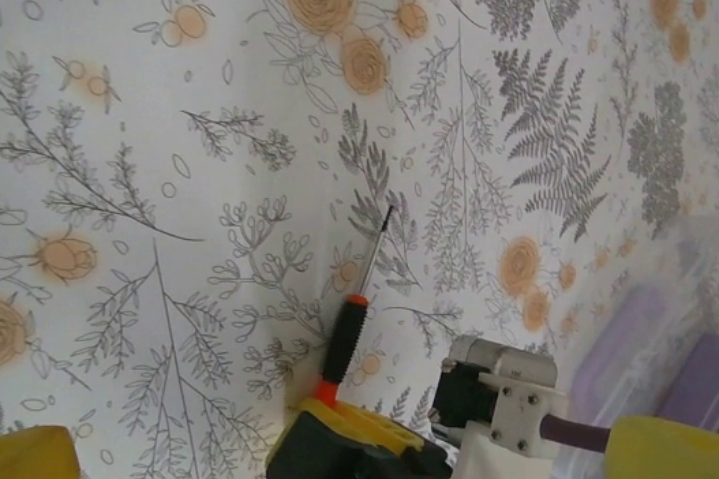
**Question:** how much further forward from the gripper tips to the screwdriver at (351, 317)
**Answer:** Roughly 16.5 centimetres.

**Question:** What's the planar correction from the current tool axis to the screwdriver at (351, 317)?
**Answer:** Right 0.8 centimetres / down 7.8 centimetres.

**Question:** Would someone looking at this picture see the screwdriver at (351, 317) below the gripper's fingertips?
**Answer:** No.

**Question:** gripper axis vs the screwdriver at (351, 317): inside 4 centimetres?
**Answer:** No.

